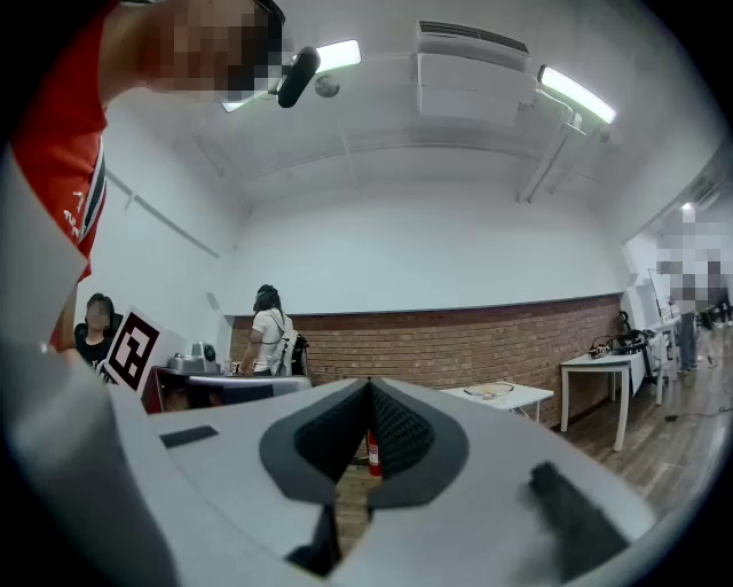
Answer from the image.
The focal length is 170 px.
Prompt: What's the z-distance of the lid at pixel (496, 391) from the camera?
A: 0.50 m B: 0.84 m C: 0.30 m D: 1.40 m
Response: B

Prompt: camera to the spot at (330, 179) distance pls
A: 0.75 m B: 1.24 m C: 2.05 m D: 0.46 m
Response: C

Prompt: The spot at (219, 305) or the spot at (359, 360): which one is nearer the camera?
A: the spot at (359, 360) B: the spot at (219, 305)
Response: A

